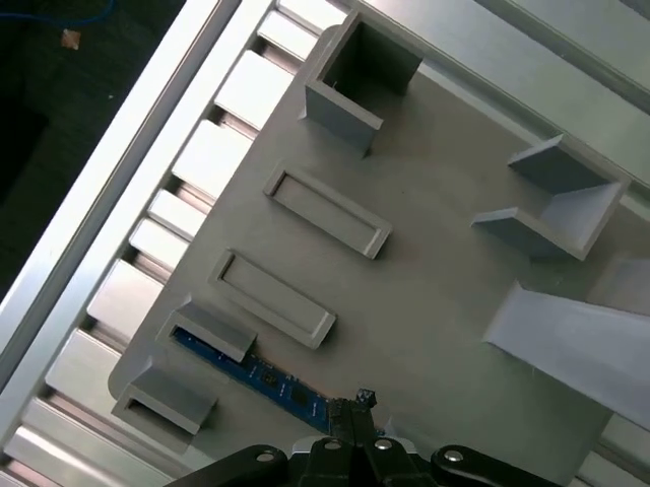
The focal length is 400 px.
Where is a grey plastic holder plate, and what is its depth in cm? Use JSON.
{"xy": [299, 192], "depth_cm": 17.9}
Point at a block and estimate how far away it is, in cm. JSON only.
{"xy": [238, 278], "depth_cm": 17.9}
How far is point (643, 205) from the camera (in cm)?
20.0
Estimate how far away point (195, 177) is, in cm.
19.4
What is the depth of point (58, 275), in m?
0.194
